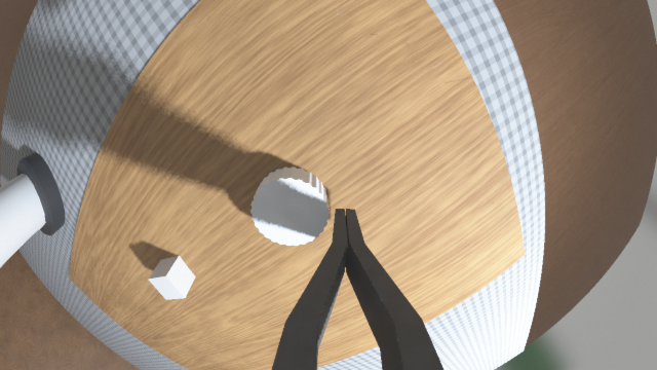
Checking alignment with the cap at (291, 207): does the arm go left or right?
left
In the end effector frame, what up/down move lines me up with point (209, 46)? No need to be exact. Don't use digits.
four inches up
Is the target, the block at (172, 278), left or right of where the fingers are?
left
gripper to point (484, 248) move?? left right up down fwd back
No need to be exact. Don't use digits.
five inches right / two inches down / one inch forward
The gripper must shift which way to line up with point (209, 46), left or right?
left
